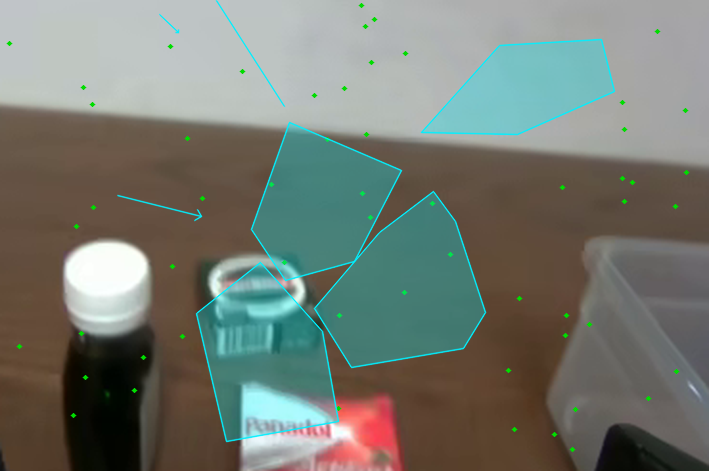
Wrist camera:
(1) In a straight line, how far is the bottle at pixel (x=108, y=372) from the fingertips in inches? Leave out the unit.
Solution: 5.6
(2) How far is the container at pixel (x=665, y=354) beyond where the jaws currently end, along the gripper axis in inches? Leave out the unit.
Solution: 4.9
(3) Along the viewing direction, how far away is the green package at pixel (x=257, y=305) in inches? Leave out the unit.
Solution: 13.6
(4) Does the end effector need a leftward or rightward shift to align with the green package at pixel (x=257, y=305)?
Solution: left
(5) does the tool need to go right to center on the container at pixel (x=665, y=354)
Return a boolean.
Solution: True
